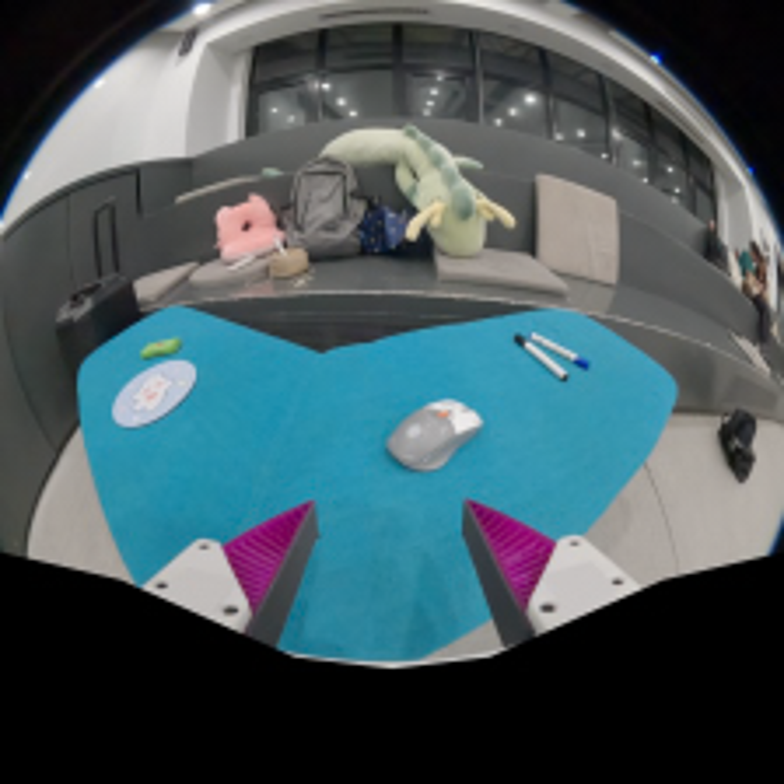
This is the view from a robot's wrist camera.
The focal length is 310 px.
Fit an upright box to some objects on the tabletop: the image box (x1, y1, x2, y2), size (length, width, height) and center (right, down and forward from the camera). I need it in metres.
1. gray computer mouse: [388, 399, 483, 472], [0.114, 0.058, 0.036], [0.055, 0.051, 0.359] m

